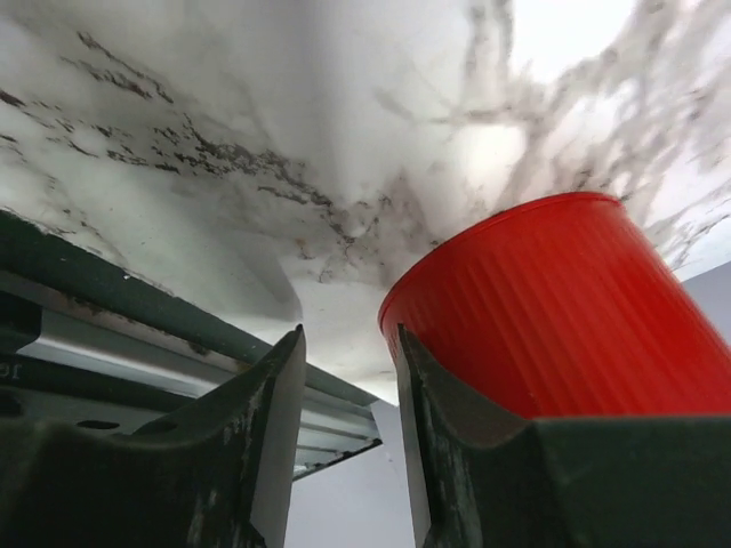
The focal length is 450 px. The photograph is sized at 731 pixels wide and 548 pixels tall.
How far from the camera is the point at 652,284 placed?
0.420 ft

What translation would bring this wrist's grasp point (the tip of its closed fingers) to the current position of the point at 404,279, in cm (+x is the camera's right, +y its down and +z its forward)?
(1.9, -1.9, 0.8)

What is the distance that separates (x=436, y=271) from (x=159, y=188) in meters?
0.087

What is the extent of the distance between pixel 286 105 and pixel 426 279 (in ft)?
0.265

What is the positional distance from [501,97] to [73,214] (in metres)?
0.093

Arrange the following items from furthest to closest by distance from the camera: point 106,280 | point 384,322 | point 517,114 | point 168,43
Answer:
point 384,322, point 106,280, point 517,114, point 168,43

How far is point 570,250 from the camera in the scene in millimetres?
132

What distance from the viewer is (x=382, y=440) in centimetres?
36.6

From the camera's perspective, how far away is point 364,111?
9.0 centimetres

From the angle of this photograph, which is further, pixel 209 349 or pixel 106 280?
pixel 209 349

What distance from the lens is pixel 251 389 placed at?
9.1cm

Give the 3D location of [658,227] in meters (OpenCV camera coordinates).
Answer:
(0.128, -0.022, 0.197)

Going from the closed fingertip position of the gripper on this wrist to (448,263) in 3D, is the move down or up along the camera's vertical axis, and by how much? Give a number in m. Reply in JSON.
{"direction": "up", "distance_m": 0.024}

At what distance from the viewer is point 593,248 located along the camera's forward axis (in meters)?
0.133

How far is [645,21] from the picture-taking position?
0.307ft

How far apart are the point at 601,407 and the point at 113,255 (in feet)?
0.399

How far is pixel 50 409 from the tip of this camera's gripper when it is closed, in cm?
10.6

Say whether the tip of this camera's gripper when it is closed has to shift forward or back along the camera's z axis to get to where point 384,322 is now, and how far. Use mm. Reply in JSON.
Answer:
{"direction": "forward", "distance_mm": 25}

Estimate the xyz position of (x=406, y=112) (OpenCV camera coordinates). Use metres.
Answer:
(0.008, -0.034, 0.094)

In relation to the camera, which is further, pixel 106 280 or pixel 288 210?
pixel 106 280

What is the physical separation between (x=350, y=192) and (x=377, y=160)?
0.011 metres

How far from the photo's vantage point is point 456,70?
0.089 meters

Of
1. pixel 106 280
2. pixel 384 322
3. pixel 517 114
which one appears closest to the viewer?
pixel 517 114

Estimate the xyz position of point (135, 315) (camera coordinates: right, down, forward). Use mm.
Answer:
(-77, 13, 147)

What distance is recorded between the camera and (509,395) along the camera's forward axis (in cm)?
12.1

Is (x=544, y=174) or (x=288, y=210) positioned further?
(x=544, y=174)
